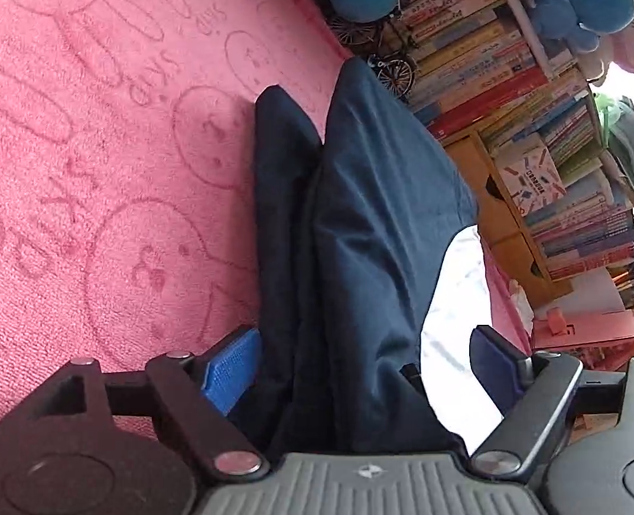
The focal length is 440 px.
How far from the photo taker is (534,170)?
0.665 metres

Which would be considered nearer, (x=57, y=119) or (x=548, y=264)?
(x=57, y=119)

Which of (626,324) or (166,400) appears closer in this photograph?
(166,400)

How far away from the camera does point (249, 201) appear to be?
0.235 m

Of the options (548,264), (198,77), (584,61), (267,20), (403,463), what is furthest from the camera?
(548,264)

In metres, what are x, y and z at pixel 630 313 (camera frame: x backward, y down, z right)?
(-0.736, 0.128, 0.637)

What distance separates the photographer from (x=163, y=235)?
0.579ft

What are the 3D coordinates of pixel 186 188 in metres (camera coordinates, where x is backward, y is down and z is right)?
(-0.198, -0.031, -0.061)

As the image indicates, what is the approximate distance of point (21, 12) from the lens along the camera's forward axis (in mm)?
137

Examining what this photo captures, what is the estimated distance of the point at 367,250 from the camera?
0.541ft

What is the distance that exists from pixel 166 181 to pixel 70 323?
0.275ft

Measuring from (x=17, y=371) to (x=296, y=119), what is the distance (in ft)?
0.679

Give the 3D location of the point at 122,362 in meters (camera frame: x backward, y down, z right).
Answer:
(-0.138, 0.036, -0.067)

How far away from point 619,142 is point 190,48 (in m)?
0.791

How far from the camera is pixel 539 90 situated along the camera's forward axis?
0.617 meters

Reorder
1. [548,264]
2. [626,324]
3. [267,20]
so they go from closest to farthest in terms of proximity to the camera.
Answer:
[267,20] < [626,324] < [548,264]

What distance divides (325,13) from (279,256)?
411 mm

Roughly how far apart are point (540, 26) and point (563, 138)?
9.33 inches

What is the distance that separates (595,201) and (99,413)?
33.97 inches

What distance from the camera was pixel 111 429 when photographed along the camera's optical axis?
67mm

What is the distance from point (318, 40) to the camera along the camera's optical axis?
44.4 centimetres

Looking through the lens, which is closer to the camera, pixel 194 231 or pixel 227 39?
pixel 194 231

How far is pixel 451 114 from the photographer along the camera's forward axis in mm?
622
